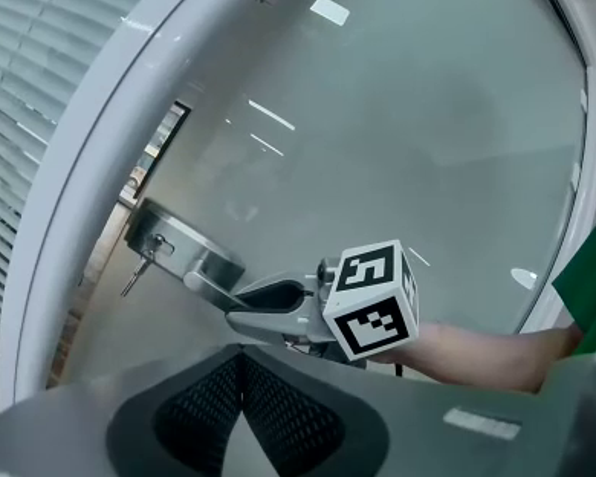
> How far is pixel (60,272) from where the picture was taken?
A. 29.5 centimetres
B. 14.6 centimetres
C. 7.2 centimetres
B. 14.6 centimetres
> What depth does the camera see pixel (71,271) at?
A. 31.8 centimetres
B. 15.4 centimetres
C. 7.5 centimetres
B. 15.4 centimetres
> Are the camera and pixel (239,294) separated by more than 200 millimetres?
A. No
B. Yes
B. Yes
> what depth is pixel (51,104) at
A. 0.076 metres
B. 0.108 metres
B. 0.108 metres
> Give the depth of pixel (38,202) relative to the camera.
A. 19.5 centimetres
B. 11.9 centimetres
B. 11.9 centimetres
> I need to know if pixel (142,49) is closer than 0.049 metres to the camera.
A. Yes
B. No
B. No
